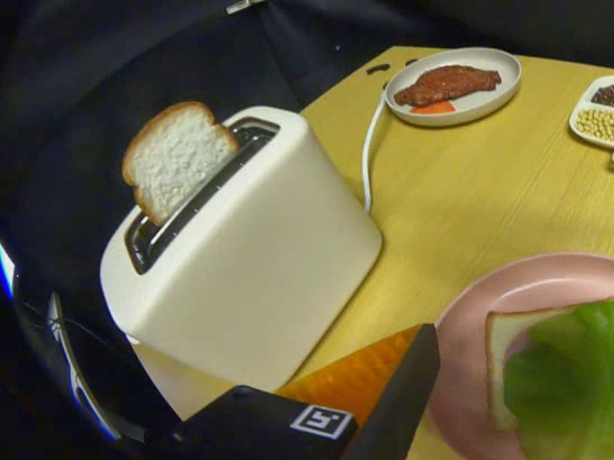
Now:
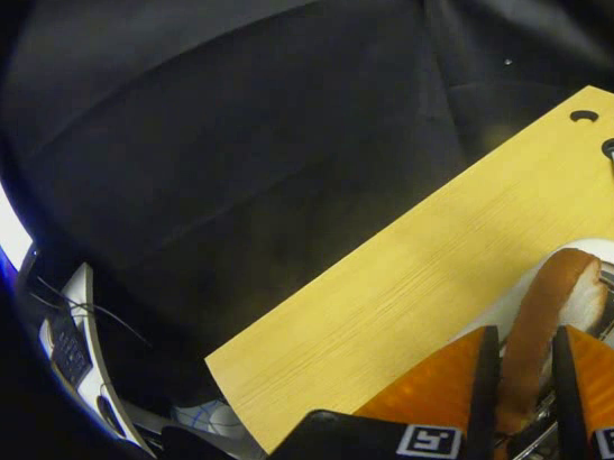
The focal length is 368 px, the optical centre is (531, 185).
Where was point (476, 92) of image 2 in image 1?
[318, 79]
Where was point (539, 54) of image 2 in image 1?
[356, 33]
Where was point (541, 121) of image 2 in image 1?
[342, 82]
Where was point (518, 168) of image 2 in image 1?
[315, 118]
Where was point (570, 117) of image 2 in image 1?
[367, 72]
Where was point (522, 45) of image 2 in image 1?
[342, 29]
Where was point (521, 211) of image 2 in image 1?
hidden
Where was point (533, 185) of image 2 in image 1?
[322, 126]
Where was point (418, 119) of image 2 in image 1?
hidden
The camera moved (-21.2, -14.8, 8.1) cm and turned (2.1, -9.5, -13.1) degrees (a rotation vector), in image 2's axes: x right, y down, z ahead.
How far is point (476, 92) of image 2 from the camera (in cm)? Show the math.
Same point in image 1: (318, 79)
Lens distortion: too large to triangulate
Depth ≈ 84.2 cm
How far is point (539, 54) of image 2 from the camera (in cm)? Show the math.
Same point in image 1: (356, 33)
Lens distortion: too large to triangulate
Depth ≈ 75.0 cm
